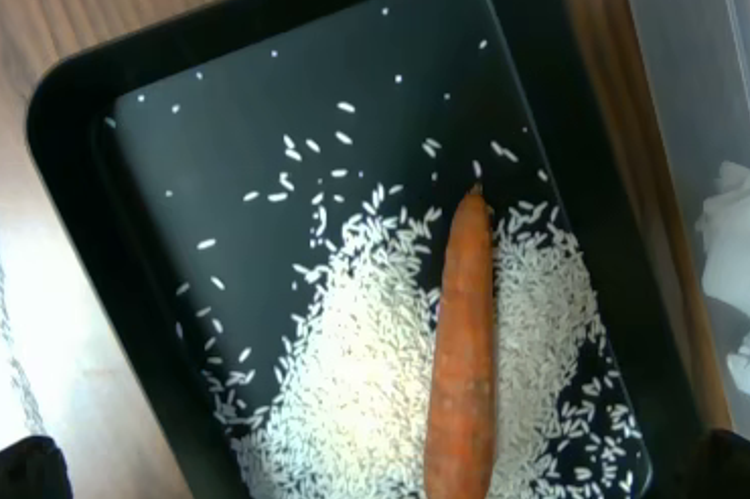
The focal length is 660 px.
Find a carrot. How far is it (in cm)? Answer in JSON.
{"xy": [463, 380], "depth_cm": 25.6}
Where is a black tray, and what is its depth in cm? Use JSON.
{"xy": [153, 165], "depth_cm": 25.4}
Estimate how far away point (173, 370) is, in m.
0.26
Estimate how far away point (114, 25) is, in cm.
24.8
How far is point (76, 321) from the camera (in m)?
0.26
